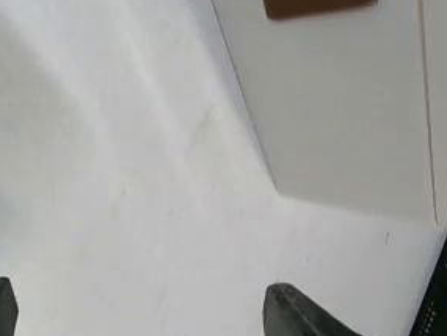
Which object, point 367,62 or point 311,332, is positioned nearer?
point 311,332

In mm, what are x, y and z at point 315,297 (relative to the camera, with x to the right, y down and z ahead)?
(56, 79, 377)

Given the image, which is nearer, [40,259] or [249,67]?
[40,259]

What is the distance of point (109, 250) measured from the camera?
0.210 m

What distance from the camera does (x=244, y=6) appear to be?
228 millimetres

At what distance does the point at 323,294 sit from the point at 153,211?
0.632 ft

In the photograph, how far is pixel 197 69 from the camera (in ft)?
0.773

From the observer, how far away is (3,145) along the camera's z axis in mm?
166

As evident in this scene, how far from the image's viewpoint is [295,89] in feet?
0.813

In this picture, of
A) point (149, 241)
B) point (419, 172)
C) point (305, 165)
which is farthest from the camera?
point (305, 165)

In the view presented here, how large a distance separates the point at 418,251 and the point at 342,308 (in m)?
0.167

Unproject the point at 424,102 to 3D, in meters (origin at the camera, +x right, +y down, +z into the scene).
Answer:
(0.069, -0.022, 0.223)

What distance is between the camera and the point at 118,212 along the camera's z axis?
0.692ft

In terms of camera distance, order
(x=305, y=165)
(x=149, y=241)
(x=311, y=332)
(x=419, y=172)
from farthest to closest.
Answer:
1. (x=305, y=165)
2. (x=419, y=172)
3. (x=149, y=241)
4. (x=311, y=332)

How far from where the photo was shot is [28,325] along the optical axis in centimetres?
18.2

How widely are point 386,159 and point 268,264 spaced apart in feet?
0.295

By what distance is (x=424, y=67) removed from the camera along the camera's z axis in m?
0.212

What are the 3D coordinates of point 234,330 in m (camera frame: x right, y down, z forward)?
(0.005, 0.079, 0.297)

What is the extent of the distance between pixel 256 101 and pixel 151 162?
0.062m

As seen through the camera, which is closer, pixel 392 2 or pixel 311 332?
pixel 311 332

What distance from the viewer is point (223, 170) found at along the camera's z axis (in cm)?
26.3

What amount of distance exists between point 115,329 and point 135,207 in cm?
4.5

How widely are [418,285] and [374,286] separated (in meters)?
0.134
